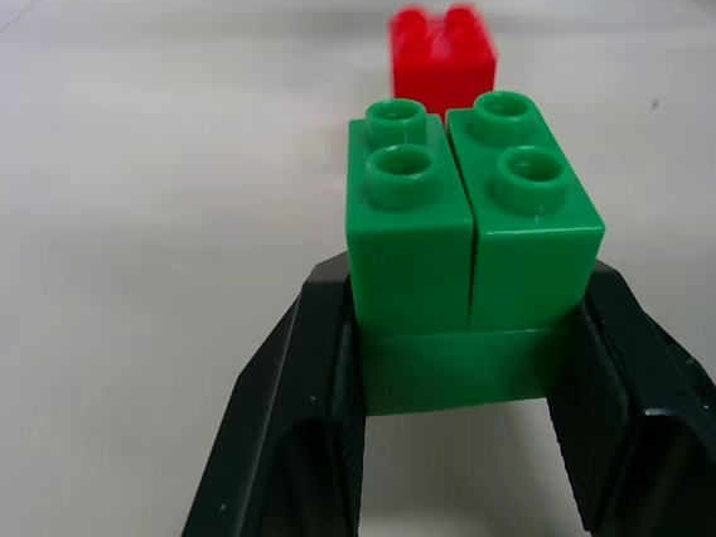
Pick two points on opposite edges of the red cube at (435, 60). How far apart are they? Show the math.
True span ≈ 3.1 cm
Opposite edges: (392, 63), (495, 58)
Span in pixels = √((495 - 392)² + (63 - 58)²) = 103 px
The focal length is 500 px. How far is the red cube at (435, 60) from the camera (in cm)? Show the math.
Distance = focal length × true span / span in pixels = 500 × 3.1 / 103 = 15.0 cm
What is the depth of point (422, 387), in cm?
7.8
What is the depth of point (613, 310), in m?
0.069
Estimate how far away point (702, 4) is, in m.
0.262
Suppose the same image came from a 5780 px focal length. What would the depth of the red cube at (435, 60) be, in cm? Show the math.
Distance = focal length × true span / span in pixels = 5780 × 3.1 / 103 = 174.0 cm
